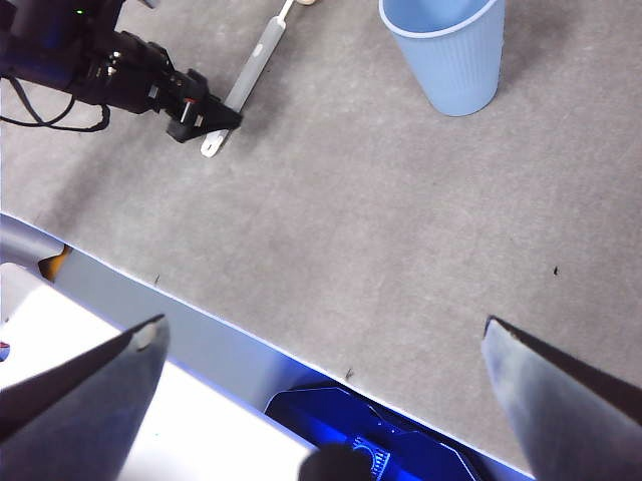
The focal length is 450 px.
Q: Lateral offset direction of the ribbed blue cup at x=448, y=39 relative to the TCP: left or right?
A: right
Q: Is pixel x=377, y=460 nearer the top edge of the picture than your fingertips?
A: no
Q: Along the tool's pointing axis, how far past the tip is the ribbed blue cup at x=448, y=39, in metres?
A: 0.193
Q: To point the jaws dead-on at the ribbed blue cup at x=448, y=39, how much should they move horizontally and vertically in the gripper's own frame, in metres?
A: 0.075 to the right, 0.086 up
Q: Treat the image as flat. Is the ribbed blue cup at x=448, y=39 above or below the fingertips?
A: above
